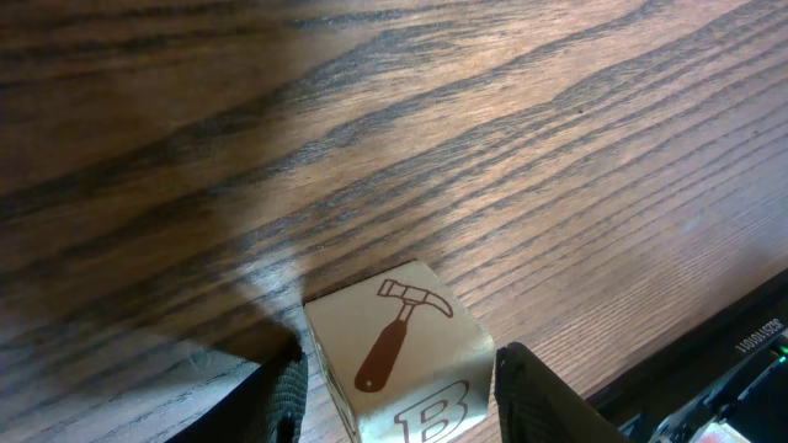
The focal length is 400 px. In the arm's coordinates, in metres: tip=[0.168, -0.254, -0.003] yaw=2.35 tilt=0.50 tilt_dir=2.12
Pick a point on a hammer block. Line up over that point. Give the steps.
Hammer block: pixel (403, 345)
Going straight down, the gripper lands at: (391, 363)
Error right in the picture ≈ -0.003 m
Error up in the picture ≈ 0.020 m
Picture right, in the arm's axes = (cos(yaw), sin(yaw)) = (cos(2.35), sin(2.35)) = (-0.703, 0.711)
Picture up, in the arm's axes = (-sin(yaw), cos(yaw)) = (-0.711, -0.703)
Move = error right × picture right + error up × picture up = -0.003 × (-0.703, 0.711) + 0.020 × (-0.711, -0.703) = (-0.012, -0.016) m
New position = tip + move = (0.168, -0.254) + (-0.012, -0.016) = (0.156, -0.270) m
Distance to move = √((-0.012)² + (-0.016)²) = 0.02000 m
Lined up to begin with (within 0.02 m)? 0.02000 ≥ 0.02, so no
